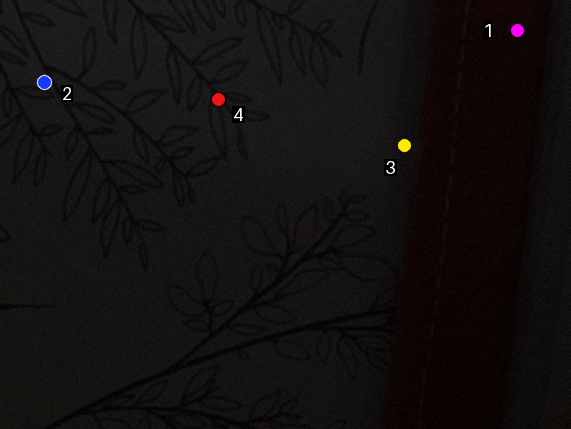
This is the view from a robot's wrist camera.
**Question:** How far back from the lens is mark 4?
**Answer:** 99 mm

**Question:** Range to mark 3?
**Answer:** 103 mm

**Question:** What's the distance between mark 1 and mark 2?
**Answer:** 56 mm

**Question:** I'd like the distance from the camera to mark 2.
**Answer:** 95 mm

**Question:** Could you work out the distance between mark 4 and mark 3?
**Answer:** 24 mm

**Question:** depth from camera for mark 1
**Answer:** 95 mm

